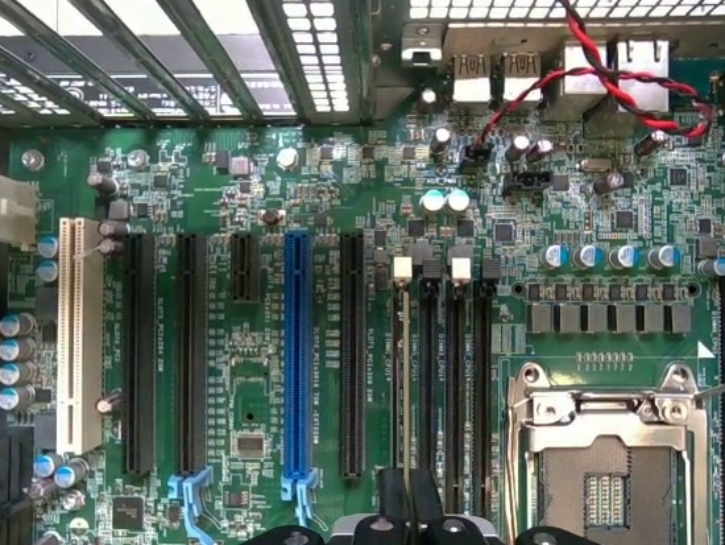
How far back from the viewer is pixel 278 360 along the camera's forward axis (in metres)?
0.201

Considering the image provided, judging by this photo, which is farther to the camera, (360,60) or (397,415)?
(397,415)

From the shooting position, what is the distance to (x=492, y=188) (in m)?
0.202

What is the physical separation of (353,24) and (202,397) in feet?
0.467

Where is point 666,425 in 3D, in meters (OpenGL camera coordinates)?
(0.115, -0.058, -0.191)

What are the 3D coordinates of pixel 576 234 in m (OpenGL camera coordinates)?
(0.083, 0.015, -0.200)

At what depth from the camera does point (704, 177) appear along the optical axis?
0.199 metres

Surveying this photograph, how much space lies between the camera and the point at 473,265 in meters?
0.198

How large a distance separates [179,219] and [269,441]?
93mm

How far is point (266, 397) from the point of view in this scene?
200 millimetres

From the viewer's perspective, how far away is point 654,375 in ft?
0.641

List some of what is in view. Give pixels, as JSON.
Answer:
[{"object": "ram", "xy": [406, 376]}]

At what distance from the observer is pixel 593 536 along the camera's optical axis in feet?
0.626

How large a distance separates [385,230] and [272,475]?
105 mm

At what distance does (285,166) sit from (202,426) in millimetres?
106

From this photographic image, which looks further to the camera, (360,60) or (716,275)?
(716,275)

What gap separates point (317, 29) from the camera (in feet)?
0.437
